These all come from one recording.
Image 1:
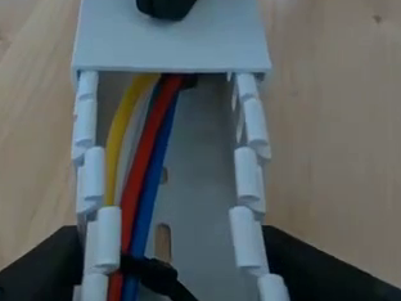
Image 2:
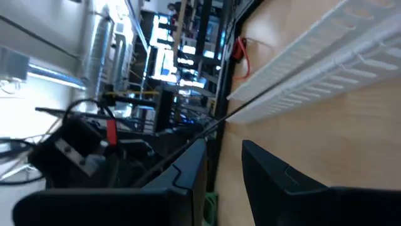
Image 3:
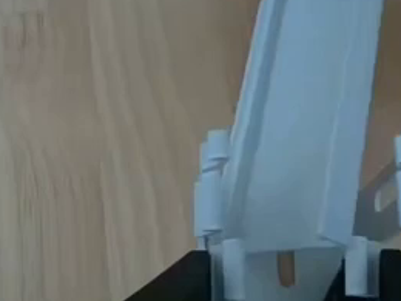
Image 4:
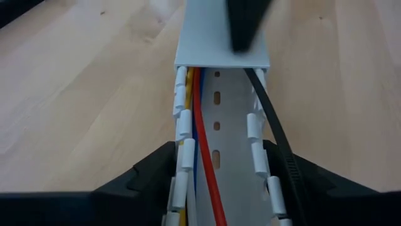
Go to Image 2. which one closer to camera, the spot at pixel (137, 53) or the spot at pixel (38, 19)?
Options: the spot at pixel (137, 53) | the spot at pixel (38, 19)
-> the spot at pixel (38, 19)
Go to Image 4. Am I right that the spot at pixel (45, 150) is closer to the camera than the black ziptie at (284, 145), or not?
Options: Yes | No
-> No
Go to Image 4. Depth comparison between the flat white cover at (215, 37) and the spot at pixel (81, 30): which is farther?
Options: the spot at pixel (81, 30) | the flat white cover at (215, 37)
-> the spot at pixel (81, 30)
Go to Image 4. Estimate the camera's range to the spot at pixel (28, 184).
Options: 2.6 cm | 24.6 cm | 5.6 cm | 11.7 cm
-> 11.7 cm
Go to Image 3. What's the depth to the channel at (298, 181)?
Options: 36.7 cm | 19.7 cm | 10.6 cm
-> 10.6 cm
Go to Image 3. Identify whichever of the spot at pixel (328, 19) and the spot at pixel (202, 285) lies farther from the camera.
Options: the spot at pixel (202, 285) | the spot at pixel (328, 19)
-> the spot at pixel (328, 19)
